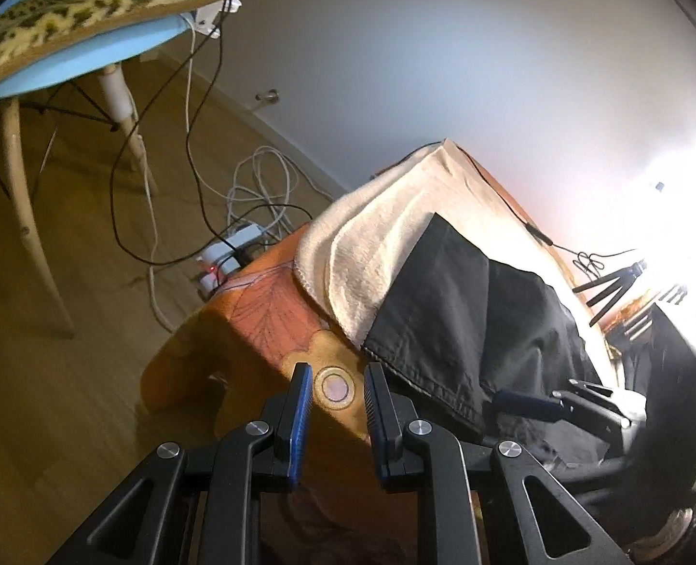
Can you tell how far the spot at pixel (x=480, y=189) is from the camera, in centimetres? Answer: 43.4 cm
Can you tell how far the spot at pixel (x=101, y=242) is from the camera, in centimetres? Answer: 40.3 cm
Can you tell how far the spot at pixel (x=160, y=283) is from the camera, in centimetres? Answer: 44.0 cm
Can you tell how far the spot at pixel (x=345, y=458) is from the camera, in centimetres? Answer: 15.8 cm
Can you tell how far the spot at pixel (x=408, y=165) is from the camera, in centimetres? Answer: 32.5 cm
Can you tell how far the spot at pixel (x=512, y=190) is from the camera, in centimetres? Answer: 57.2 cm
